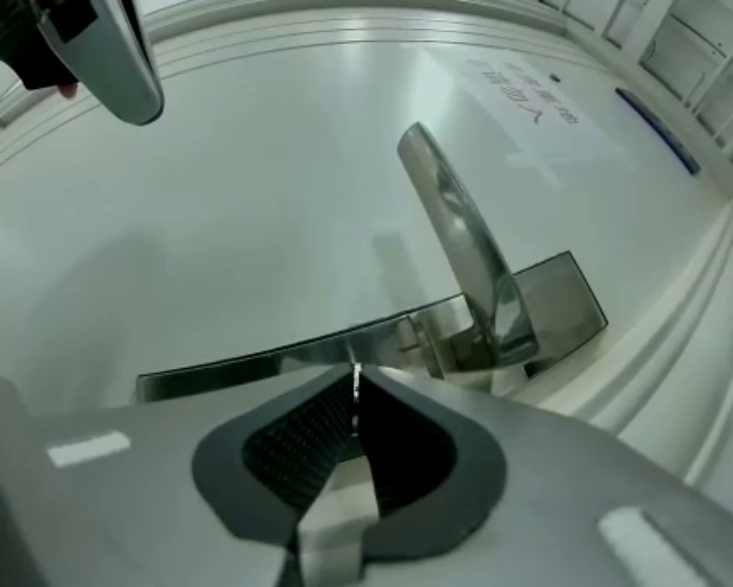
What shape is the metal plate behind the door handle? A long, narrow rectangle
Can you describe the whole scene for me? A gripper with dark fingertips is up against a pale door, close to a shiny metal plate with a lever handle. A paper sign with reddish and dark writing is stuck to the door, and a dark blue strip sits near its edge. Part of a grey and black device shows in the upper left corner.
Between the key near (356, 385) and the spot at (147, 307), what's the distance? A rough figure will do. approx 15 centimeters
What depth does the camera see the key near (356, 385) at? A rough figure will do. 12 centimeters or so.
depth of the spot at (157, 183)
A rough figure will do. 18 centimeters, roughly.
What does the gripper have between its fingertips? It is holding a thin, shiny metal piece that looks like a key.
